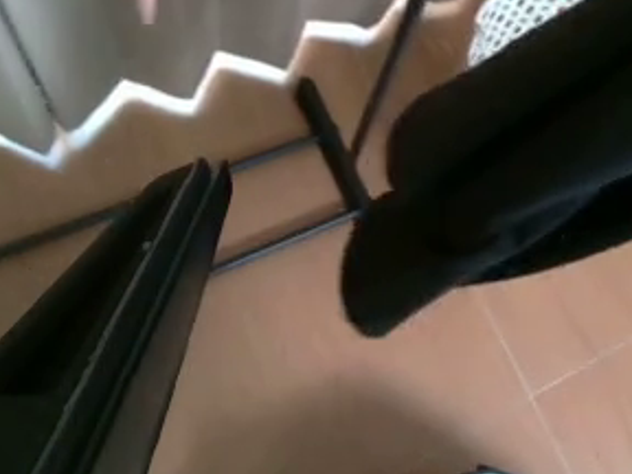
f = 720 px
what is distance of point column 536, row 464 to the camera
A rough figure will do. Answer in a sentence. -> From the lens, point column 536, row 464 is about 126 centimeters away.
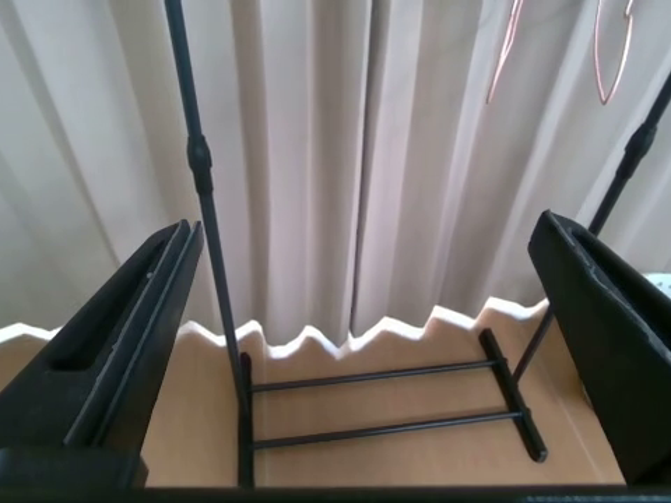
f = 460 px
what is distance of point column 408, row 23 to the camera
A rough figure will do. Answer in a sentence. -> From the lens, point column 408, row 23 is about 84 centimeters away.
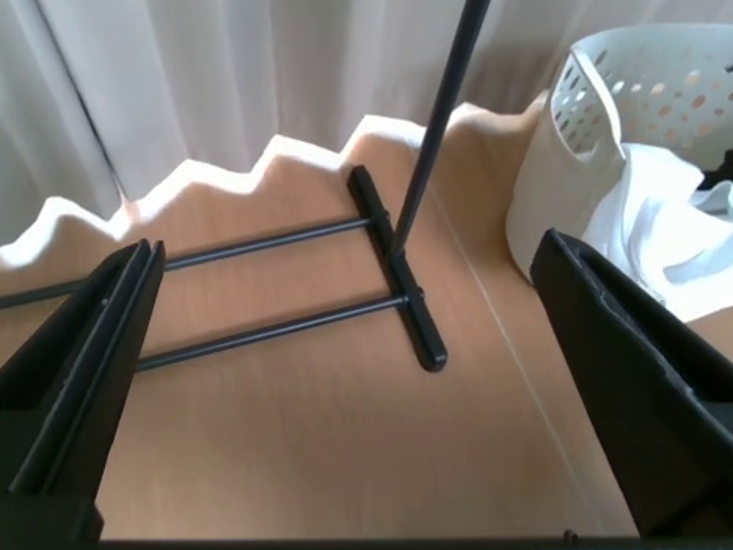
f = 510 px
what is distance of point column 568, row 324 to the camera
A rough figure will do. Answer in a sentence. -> From the lens, point column 568, row 324 is about 20 centimeters away.
